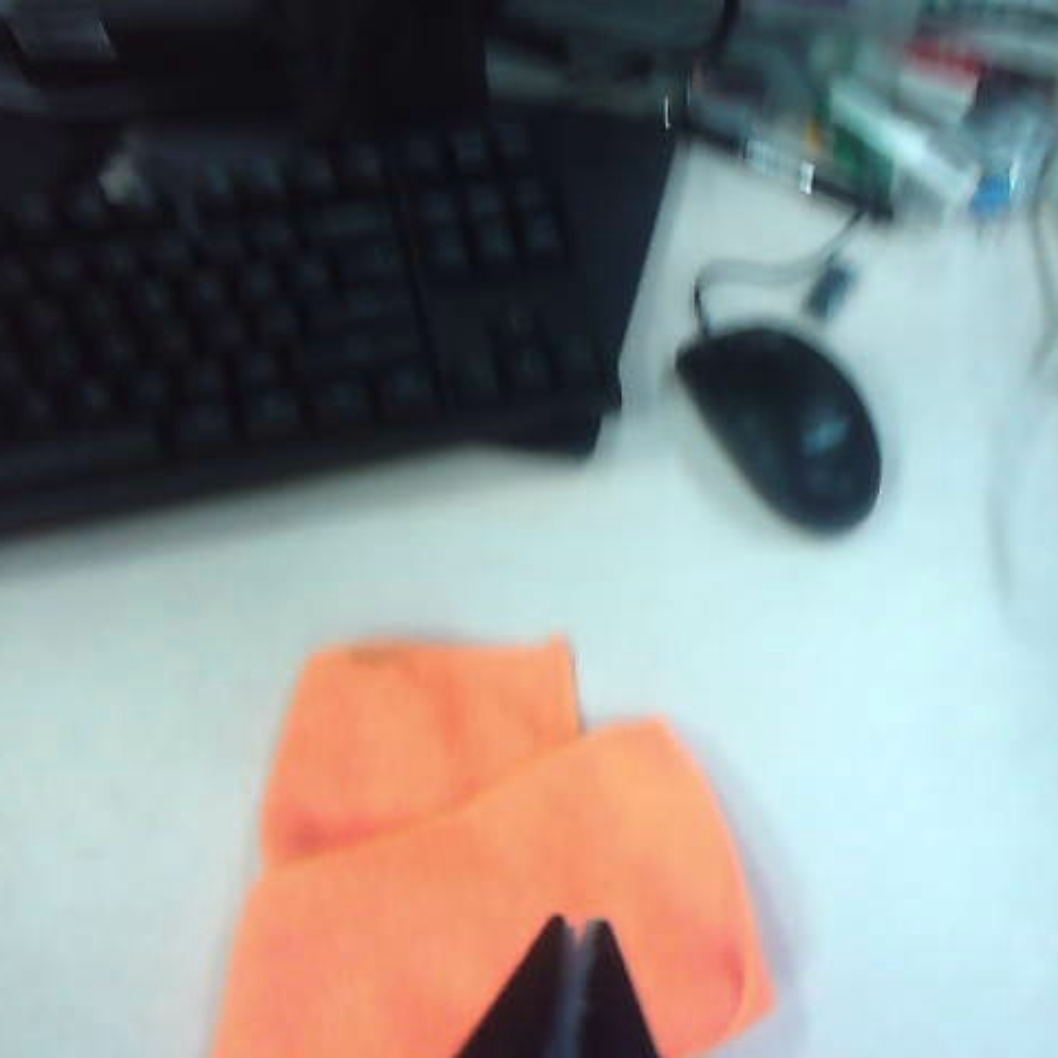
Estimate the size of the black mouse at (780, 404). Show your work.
Actual size ≈ 9.9 cm
Edges: (727, 330), (860, 517)
Size in the image = √((860 − 727)² + (517 − 330)²) = 229 px
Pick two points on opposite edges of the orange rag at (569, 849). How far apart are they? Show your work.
Actual size ≈ 14.8 cm
Edges: (267, 849), (735, 849)
Size in the image = 735 − 267 = 468 px
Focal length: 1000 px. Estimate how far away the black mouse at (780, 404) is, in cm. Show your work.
Distance from the camera = focal length × actual size / size in the image = 1000 × 9.9 / 229 = 43.2 cm
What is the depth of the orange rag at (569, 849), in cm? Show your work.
Distance from the camera = focal length × actual size / size in the image = 1000 × 14.8 / 468 = 31.6 cm
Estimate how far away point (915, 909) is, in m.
0.34
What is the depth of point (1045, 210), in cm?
51.4
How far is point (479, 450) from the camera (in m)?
0.41
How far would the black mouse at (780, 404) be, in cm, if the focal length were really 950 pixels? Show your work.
Distance from the camera = focal length × actual size / size in the image = 950 × 9.9 / 229 = 41.1 cm
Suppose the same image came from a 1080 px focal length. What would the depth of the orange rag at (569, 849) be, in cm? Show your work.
Distance from the camera = focal length × actual size / size in the image = 1080 × 14.8 / 468 = 34.2 cm
